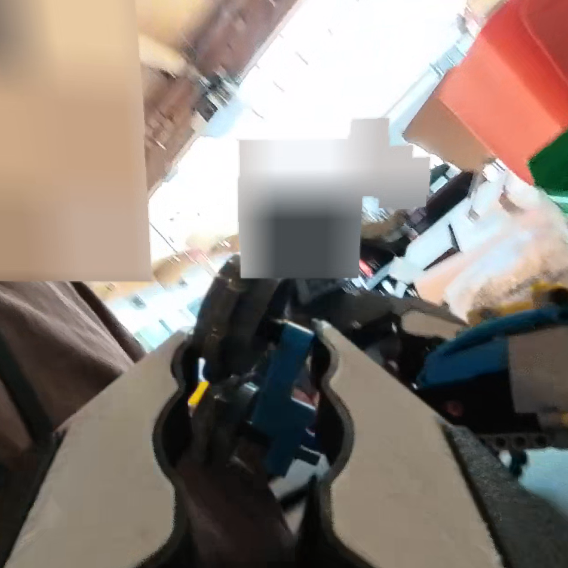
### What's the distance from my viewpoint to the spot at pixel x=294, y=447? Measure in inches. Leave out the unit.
4.9

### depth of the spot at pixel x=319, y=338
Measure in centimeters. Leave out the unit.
12.3

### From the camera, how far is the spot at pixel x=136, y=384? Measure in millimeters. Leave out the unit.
102

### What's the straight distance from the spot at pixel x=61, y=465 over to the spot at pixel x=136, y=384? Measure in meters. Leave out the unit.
0.027

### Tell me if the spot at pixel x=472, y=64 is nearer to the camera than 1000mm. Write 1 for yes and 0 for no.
1

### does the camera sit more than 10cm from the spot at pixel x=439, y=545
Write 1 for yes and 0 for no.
0

